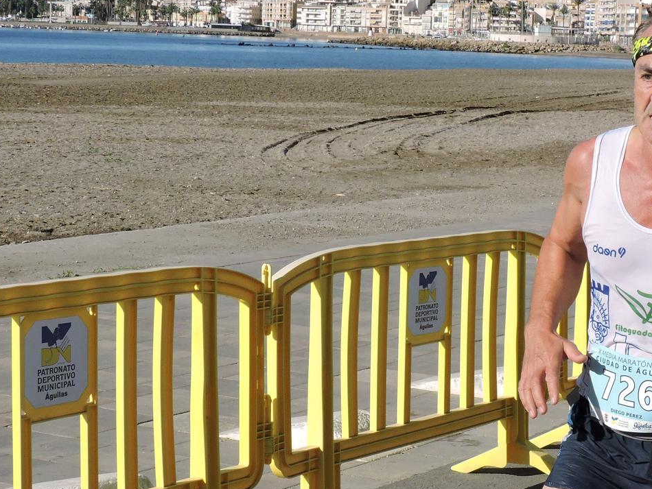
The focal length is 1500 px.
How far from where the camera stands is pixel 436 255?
20.8ft

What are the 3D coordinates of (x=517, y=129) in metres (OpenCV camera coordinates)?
(4.56, -2.74, 35.57)

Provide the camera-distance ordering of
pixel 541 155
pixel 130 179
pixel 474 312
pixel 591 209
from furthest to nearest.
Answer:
1. pixel 541 155
2. pixel 130 179
3. pixel 474 312
4. pixel 591 209

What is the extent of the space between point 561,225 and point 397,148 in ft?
84.2

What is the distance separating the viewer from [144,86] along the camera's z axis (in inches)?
2052

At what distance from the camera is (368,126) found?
35.4 m

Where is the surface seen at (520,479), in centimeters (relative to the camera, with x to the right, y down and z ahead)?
(88, 107, 671)

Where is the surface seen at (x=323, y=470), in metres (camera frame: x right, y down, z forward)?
(-0.01, 0.89, 5.88)

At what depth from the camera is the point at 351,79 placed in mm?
66059

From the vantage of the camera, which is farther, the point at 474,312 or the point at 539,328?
the point at 474,312

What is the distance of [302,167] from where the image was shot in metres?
25.1

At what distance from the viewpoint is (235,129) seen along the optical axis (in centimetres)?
3331

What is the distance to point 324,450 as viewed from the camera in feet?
19.4

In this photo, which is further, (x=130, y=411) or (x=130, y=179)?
(x=130, y=179)

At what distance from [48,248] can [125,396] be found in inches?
348

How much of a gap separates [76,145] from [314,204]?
956 centimetres

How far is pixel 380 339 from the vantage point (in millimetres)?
6230

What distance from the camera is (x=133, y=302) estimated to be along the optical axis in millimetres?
5121

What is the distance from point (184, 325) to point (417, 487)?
399cm

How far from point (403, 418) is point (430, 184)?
16375mm

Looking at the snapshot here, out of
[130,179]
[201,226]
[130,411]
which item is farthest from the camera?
[130,179]

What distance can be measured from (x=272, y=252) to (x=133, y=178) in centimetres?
913

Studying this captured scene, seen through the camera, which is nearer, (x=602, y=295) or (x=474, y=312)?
(x=602, y=295)
